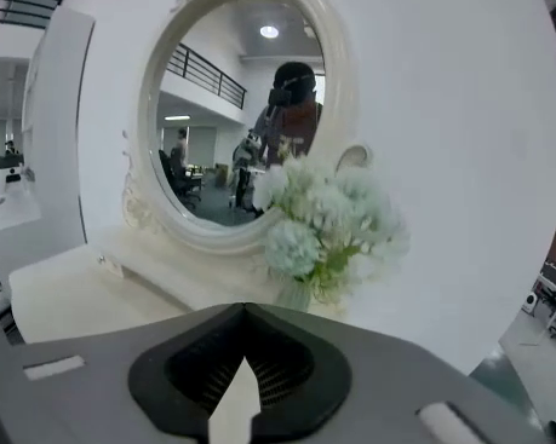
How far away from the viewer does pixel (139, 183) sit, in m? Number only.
0.417
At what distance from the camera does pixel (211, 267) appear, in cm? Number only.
41.6
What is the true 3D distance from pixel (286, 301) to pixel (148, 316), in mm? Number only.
339
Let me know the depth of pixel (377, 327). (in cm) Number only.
33.3
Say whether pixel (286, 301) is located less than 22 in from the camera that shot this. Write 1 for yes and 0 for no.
1
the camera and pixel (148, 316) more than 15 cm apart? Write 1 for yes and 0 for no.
1
